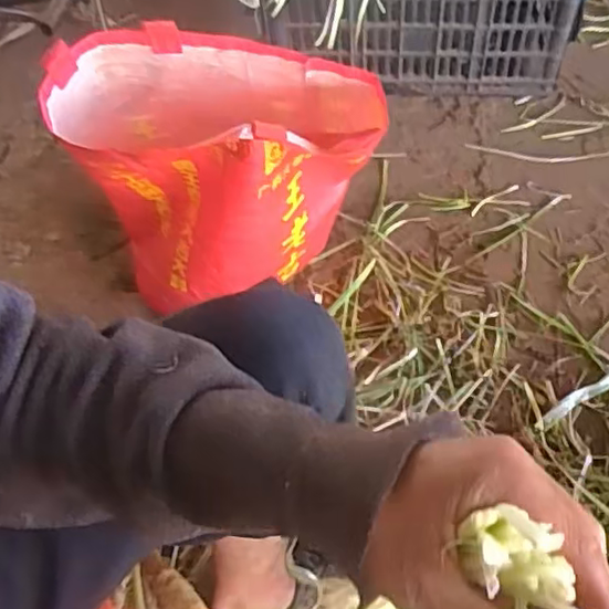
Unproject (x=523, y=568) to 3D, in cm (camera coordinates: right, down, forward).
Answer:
(7.3, 8.8, 22.3)

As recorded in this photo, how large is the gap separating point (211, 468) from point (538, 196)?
3.050ft

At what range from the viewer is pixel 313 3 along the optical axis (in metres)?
1.116

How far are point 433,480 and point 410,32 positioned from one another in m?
1.062

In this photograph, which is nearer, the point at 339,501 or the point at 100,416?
the point at 339,501

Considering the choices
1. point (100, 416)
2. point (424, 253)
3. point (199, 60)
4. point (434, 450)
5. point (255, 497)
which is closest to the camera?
point (434, 450)

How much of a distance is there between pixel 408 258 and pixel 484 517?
828 millimetres

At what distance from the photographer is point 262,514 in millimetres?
301

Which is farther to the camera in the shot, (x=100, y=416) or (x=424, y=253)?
(x=424, y=253)

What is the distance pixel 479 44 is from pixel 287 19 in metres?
0.319

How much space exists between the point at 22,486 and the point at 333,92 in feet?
1.896

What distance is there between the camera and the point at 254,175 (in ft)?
2.444

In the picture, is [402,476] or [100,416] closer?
[402,476]

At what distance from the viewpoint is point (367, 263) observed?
102.4cm

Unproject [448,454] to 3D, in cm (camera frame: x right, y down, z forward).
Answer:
(5.4, 5.6, 25.6)

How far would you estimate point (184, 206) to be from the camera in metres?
0.877

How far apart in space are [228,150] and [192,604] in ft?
1.418

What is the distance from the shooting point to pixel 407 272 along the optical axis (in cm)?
102.2

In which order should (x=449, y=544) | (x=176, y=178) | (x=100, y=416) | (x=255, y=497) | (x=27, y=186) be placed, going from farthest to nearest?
(x=27, y=186)
(x=176, y=178)
(x=100, y=416)
(x=255, y=497)
(x=449, y=544)

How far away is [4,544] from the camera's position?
459 mm

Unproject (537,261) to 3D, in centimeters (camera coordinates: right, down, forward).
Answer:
(35.1, -6.5, 102.7)

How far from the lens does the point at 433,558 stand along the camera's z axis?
23.7cm

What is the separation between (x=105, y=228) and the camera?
1092mm
